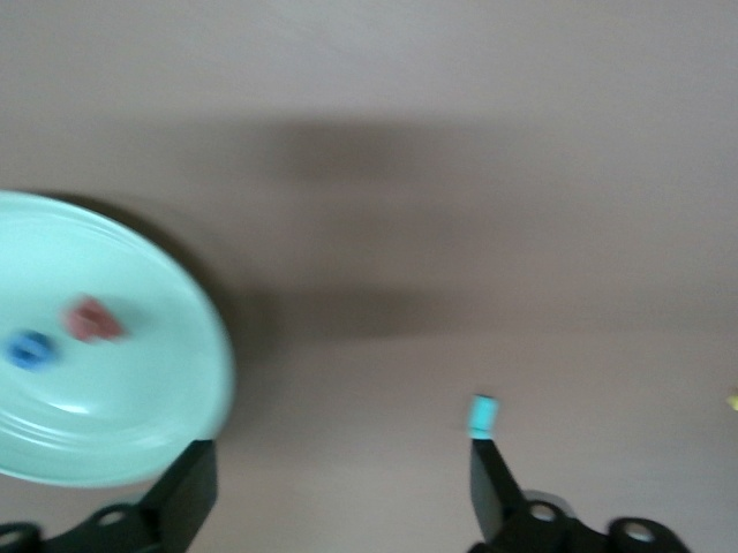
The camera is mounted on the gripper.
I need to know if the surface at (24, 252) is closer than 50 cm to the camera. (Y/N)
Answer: Y.
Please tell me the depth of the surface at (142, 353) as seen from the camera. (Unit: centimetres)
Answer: 28.1 cm.
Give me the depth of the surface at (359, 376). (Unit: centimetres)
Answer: 30.9 cm.
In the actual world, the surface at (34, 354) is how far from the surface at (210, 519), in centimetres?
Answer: 18.7 cm.
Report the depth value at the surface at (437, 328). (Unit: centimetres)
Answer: 29.8 cm.
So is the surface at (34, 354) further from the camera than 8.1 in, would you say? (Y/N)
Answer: Y.
